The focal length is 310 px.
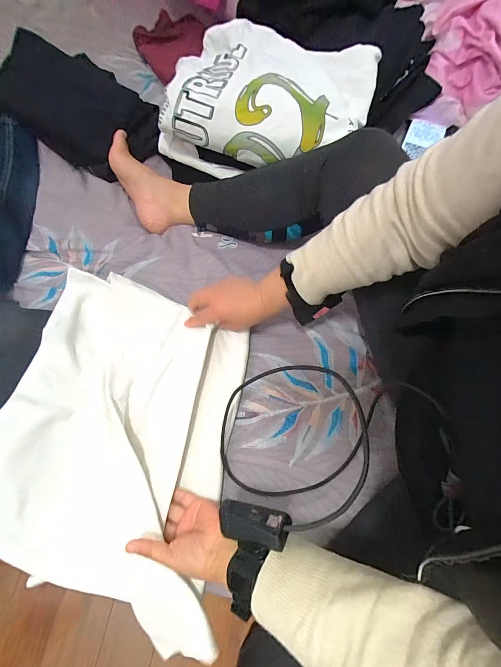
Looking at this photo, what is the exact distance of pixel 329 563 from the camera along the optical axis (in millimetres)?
282

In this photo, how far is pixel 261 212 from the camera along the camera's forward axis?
0.506 m

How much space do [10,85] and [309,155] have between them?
0.593 m

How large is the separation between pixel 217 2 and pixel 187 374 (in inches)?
33.72

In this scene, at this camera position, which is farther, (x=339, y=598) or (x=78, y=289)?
(x=78, y=289)

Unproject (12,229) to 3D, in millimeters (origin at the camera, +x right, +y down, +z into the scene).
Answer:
(-427, -186, 533)

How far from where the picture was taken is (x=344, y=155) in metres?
0.436

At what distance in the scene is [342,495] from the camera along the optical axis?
42.7 centimetres

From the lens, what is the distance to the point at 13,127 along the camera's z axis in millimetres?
594

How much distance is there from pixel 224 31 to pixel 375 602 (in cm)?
82.9

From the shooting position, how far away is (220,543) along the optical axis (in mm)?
334

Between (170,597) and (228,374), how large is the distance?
289mm

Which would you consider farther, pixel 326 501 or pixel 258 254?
pixel 258 254

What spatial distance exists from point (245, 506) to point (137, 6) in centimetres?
109.9

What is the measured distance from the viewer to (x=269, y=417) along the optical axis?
0.465 metres

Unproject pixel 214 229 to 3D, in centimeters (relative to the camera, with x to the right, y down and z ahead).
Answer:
(-6.8, -19.3, 56.9)

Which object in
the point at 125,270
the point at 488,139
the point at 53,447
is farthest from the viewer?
the point at 125,270

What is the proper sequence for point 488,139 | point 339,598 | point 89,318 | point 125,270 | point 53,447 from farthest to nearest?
1. point 125,270
2. point 89,318
3. point 53,447
4. point 339,598
5. point 488,139

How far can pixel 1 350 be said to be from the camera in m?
0.490

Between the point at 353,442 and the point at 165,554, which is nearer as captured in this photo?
the point at 165,554

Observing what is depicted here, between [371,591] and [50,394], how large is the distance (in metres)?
0.436

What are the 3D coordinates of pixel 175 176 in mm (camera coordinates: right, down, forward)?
(-153, -319, 616)

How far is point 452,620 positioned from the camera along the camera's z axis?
215 millimetres
